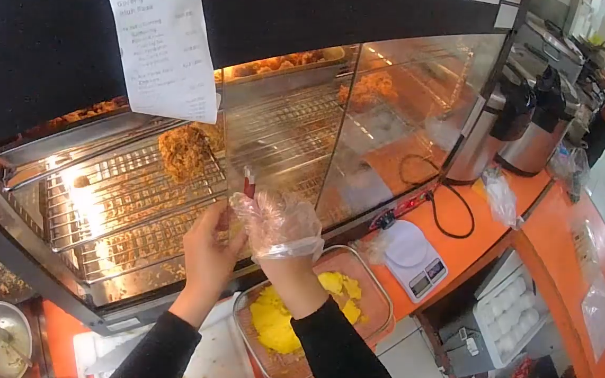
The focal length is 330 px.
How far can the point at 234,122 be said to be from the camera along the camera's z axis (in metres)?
0.781

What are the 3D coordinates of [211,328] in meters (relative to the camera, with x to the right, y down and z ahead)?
(-0.168, 0.281, 0.590)

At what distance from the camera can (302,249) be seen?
0.366m

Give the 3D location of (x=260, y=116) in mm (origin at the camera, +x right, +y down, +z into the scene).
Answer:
(-102, -182, 808)

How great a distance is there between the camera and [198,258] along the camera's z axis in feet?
1.258

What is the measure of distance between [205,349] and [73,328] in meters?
0.326

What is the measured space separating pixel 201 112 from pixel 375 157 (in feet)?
2.448

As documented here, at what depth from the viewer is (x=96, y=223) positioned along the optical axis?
54.5 centimetres

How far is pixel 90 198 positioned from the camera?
564 mm

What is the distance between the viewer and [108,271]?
0.497 metres

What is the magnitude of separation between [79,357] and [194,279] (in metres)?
0.380

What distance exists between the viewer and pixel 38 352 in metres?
0.455

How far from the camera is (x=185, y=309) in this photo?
0.372m

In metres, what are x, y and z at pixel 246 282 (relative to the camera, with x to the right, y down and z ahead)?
(-0.110, 0.192, 0.645)

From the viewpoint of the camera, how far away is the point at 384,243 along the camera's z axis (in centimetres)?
73.1
